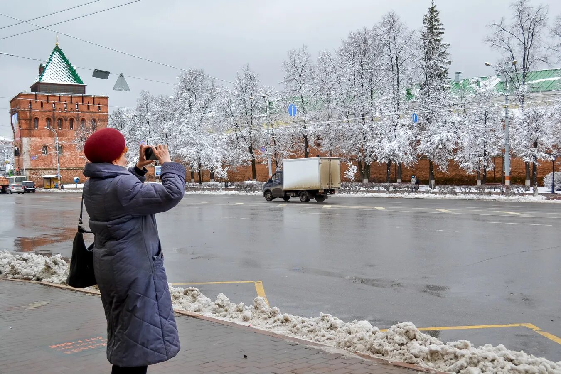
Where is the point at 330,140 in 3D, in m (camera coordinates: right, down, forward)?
(4.68, -4.37, 48.81)

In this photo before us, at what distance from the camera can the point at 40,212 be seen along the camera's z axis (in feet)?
92.0

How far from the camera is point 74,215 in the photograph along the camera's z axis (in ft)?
84.3

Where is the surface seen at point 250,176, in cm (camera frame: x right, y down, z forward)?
(-398, -135, 6900)

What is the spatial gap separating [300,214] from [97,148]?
794 inches

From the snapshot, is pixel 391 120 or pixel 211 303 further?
pixel 391 120

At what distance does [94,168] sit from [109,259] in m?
0.58

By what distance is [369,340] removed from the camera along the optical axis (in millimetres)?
5418

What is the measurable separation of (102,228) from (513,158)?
53305 millimetres

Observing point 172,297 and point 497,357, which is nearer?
point 497,357

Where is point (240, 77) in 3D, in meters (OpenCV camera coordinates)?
(-4.33, -11.99, 56.97)

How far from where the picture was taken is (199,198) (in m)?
41.8

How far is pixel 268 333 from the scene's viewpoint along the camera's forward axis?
19.0 feet

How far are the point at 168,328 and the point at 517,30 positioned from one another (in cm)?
4248

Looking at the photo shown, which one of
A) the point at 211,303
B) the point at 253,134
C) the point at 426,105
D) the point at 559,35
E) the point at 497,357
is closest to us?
the point at 497,357

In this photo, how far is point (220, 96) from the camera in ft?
188

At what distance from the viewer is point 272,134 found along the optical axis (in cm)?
5403

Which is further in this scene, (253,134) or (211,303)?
(253,134)

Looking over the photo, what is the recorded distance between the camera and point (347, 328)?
5.89 meters

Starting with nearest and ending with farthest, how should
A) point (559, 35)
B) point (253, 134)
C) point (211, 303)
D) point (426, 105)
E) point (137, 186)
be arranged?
point (137, 186) < point (211, 303) < point (559, 35) < point (426, 105) < point (253, 134)

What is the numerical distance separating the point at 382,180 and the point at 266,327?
5421 cm

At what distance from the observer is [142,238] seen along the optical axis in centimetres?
329

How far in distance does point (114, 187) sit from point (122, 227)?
252 millimetres
